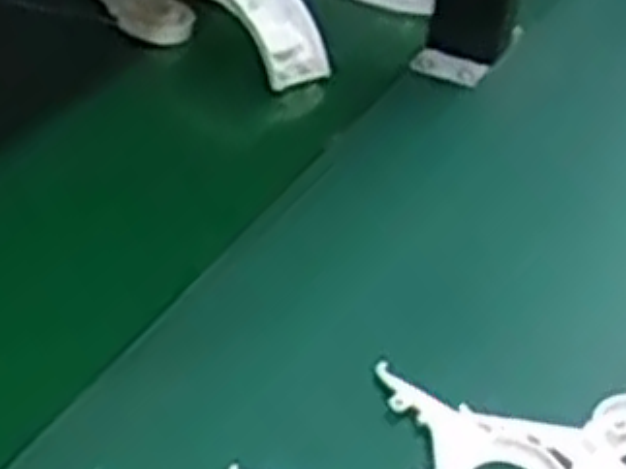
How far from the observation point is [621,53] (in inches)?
46.73

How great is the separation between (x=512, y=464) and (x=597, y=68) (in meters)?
0.81

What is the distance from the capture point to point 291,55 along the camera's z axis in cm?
76.0

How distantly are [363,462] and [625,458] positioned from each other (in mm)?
98

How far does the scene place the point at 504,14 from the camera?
77.6 centimetres

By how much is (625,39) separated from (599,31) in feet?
0.11

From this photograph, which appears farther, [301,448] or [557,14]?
[557,14]

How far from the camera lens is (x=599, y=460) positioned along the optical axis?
1.577 feet

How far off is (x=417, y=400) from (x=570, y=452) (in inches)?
2.37

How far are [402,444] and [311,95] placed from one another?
344 mm

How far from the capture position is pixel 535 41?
4.206 feet

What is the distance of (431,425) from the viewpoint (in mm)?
493

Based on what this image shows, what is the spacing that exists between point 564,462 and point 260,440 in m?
0.11

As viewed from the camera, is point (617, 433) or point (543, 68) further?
point (543, 68)

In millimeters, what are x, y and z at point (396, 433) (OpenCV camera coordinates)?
(31, 73, 491)

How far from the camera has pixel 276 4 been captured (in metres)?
0.77

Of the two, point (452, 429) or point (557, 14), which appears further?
point (557, 14)

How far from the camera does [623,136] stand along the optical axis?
1251 millimetres

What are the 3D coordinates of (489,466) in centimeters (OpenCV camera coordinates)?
(6.4, 8.4, 48.1)

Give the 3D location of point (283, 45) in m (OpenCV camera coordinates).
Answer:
(-0.017, -0.109, 0.757)

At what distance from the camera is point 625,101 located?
122.4 centimetres
